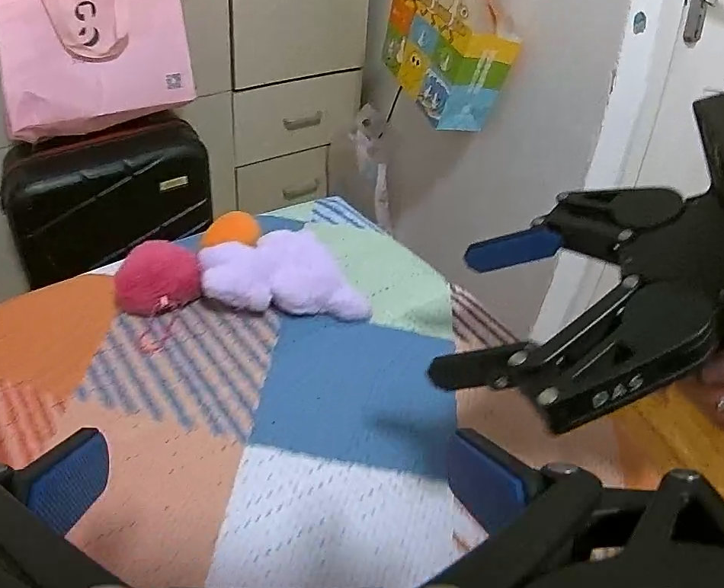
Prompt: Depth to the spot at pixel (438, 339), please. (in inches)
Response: 15.6 in

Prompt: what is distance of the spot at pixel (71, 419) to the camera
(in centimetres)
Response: 30.1 cm

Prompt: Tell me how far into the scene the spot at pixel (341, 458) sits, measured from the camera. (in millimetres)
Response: 312 mm

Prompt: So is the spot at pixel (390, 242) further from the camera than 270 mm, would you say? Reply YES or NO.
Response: YES

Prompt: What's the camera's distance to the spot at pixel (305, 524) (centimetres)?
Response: 27.6 cm

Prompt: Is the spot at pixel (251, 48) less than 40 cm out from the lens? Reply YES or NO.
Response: NO

